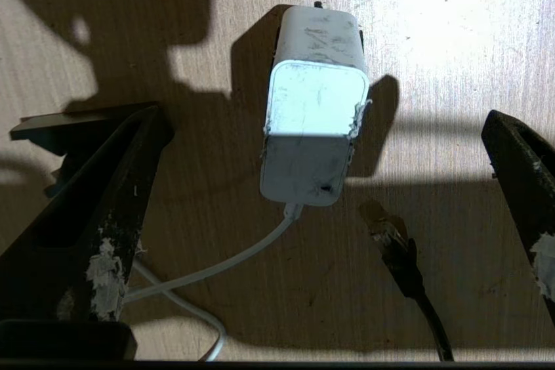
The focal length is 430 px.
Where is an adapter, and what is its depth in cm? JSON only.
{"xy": [315, 109], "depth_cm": 13.3}
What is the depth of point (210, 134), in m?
0.201
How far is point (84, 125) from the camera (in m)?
0.182
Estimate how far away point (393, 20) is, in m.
0.184
